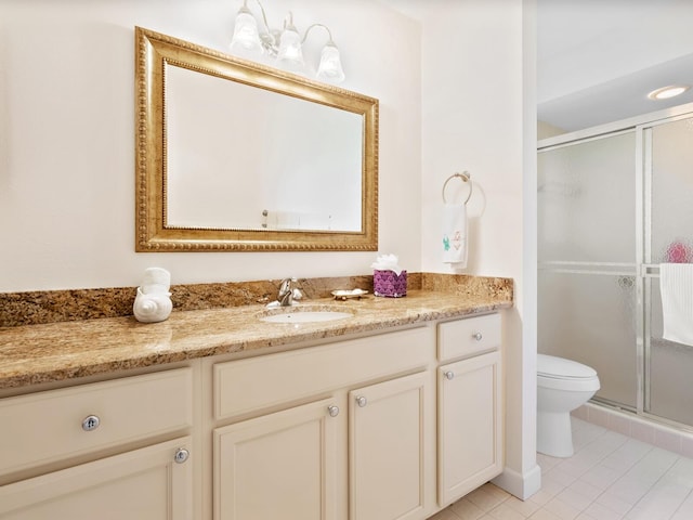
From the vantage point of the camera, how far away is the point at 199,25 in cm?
140

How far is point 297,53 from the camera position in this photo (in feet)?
5.08

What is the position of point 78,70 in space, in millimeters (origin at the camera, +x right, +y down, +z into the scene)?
(-904, -637, 1182)

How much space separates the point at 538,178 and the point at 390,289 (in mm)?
1855

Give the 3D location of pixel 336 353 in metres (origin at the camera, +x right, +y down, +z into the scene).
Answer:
(-0.03, 0.28, 1.06)

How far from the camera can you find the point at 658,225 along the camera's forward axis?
206cm

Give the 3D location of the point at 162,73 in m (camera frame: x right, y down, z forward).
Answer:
(-0.69, -0.70, 1.31)

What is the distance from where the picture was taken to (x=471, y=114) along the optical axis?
1800 mm

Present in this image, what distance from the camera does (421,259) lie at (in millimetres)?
2080

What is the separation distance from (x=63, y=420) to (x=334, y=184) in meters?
1.37

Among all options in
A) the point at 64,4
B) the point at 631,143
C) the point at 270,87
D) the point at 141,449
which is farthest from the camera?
the point at 631,143

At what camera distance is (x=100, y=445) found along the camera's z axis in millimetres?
729

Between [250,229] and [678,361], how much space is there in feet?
8.40

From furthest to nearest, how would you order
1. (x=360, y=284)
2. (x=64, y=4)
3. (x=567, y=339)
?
(x=567, y=339), (x=360, y=284), (x=64, y=4)

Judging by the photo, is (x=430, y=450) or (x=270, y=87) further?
(x=270, y=87)

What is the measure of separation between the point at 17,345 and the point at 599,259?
2958 mm

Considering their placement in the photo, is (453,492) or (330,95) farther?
(330,95)

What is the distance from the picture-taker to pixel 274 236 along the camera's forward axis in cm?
158

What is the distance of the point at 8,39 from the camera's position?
3.59 feet

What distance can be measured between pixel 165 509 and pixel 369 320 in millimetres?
703

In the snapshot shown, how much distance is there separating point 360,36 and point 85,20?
4.02 feet

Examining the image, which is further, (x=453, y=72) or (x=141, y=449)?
(x=453, y=72)

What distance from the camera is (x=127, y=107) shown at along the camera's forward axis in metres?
1.26
